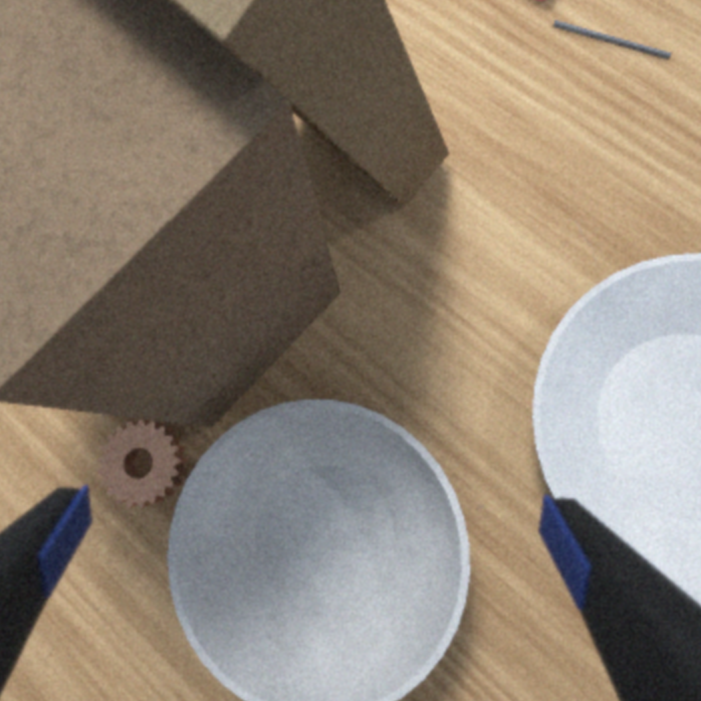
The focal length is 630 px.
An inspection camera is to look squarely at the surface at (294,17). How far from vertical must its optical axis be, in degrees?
about 90 degrees
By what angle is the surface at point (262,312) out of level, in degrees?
about 90 degrees
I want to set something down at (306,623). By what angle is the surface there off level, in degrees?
about 39 degrees
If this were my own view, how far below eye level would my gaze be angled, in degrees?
about 81 degrees
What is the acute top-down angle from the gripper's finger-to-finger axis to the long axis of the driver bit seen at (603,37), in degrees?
about 22 degrees
